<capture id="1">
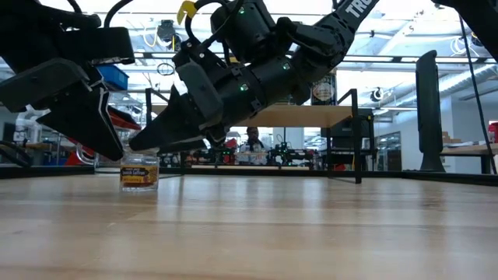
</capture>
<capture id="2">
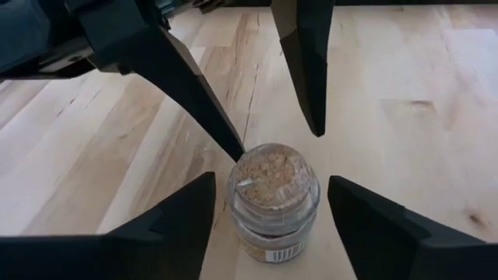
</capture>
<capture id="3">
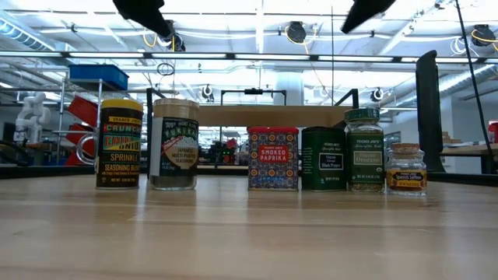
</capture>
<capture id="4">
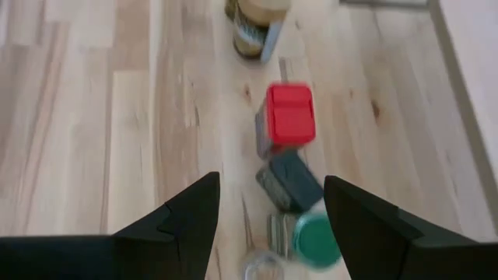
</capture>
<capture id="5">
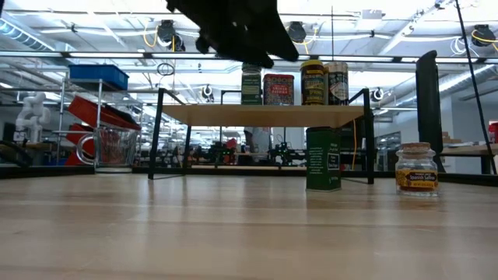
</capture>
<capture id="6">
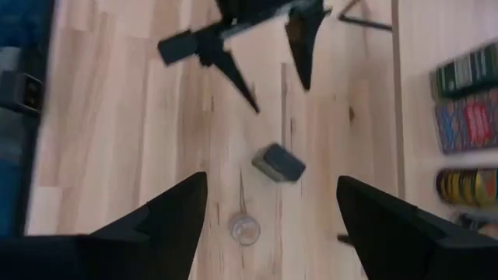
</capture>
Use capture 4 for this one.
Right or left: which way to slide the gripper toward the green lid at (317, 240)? I'd say right.
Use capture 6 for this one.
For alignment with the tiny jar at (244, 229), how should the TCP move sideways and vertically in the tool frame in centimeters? Adjust 1.8 cm left and 17.5 cm down.
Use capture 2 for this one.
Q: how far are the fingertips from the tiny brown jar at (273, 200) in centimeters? Around 1.2 cm to the tiny brown jar at (273, 200).
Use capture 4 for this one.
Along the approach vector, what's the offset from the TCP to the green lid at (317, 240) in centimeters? Close to 6.5 cm.
